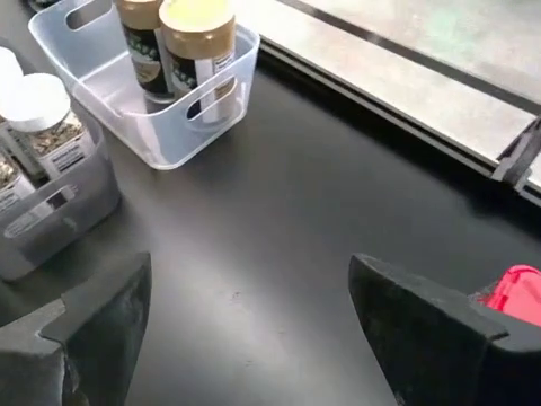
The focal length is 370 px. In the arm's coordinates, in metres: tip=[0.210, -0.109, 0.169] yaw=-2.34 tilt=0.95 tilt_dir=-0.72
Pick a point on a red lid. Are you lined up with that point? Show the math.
Red lid: pixel (531, 297)
Spot straight below the gripper: (250, 376)
Gap right in the picture ~ 0.151 m
Gap up in the picture ~ 0.025 m
Picture right, in the arm's axes = (cos(yaw), sin(yaw)) = (cos(-2.34), sin(-2.34)) = (-0.696, -0.718)
Picture up, in the arm's axes = (-sin(yaw), cos(yaw)) = (0.718, -0.696)
Move = gap right * picture right + gap up * picture up = 0.151 * (-0.696, -0.718) + 0.025 * (0.718, -0.696) = (-0.087, -0.126) m
Goal = tip + move = (0.210, -0.109) + (-0.087, -0.126) = (0.123, -0.235) m
Length of the move = sqrt((-0.087)**2 + (-0.126)**2) = 0.153 m
Lined up (within 0.02 m)? 0.153 >= 0.02, so no
